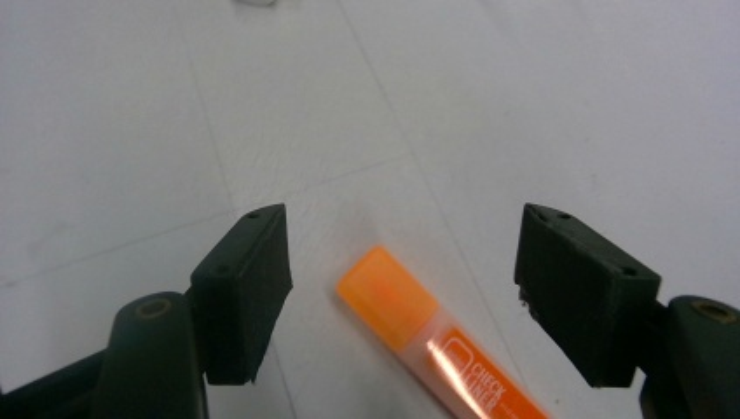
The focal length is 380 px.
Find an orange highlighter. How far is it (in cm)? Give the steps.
Position in the image: (404, 315)
Opposite edges: (414, 375), (461, 330)
Size in pixels = √((461 - 414)² + (375 - 330)²) = 65 px
Real size ≈ 2.5 cm
Distance from the camera = focal length · real size / size in pixels = 380 · 2.5 / 65 = 14.6 cm
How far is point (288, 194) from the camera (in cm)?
18.3
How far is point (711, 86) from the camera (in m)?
0.231
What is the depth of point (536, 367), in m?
0.166
